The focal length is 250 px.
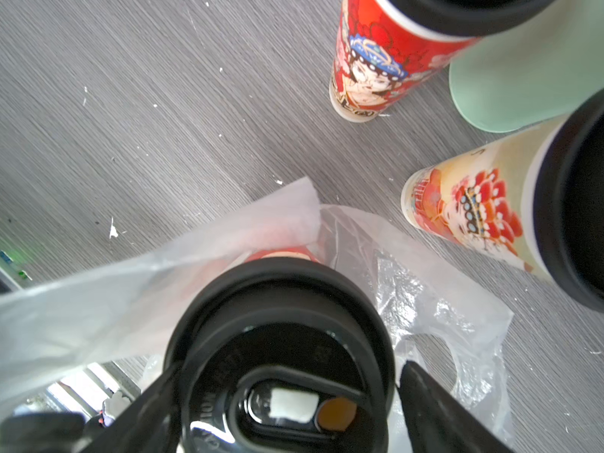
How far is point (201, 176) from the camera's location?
0.834 feet

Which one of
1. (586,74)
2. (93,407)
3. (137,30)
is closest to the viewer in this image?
(586,74)

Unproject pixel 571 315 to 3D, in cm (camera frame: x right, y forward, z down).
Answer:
(29.1, 27.8, 8.9)

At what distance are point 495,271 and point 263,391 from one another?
288 millimetres

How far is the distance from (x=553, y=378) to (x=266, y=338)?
0.376m

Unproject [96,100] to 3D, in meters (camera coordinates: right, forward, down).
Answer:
(-0.200, 0.245, -0.115)

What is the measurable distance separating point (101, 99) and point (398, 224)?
316 mm

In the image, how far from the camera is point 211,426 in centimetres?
8.3

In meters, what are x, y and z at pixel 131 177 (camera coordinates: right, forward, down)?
(-0.171, 0.253, -0.045)

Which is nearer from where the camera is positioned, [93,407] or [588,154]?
[588,154]

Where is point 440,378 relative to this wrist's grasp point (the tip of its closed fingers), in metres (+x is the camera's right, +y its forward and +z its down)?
(0.154, 0.187, 0.106)

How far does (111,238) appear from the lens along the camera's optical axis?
0.258 metres

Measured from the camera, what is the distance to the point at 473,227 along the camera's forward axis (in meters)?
0.142

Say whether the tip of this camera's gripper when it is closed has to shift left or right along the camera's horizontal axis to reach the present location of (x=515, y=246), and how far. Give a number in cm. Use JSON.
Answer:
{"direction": "right", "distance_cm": 9.4}

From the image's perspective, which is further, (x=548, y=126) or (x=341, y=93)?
(x=341, y=93)

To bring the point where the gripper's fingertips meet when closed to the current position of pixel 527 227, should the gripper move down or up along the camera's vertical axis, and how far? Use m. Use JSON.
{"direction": "up", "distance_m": 0.051}

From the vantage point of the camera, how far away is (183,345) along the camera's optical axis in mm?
92

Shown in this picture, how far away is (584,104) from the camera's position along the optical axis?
0.093 metres

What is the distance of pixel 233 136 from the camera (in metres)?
0.251

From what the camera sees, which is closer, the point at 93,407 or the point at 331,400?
the point at 331,400

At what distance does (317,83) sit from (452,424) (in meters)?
0.255

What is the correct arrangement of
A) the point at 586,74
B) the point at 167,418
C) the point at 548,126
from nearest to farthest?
the point at 167,418 → the point at 548,126 → the point at 586,74

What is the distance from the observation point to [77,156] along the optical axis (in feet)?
0.819

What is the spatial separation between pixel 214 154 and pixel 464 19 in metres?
0.219

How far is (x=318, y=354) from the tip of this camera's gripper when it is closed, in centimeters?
1.9

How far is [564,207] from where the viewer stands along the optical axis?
92mm

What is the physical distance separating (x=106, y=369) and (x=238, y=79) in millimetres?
318
